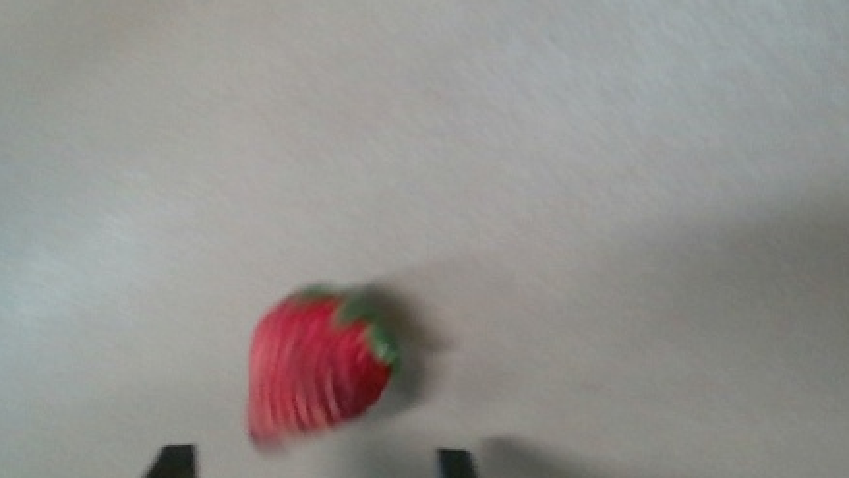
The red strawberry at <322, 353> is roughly three centimetres across.
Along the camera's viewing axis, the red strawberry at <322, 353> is sixteen centimetres out.
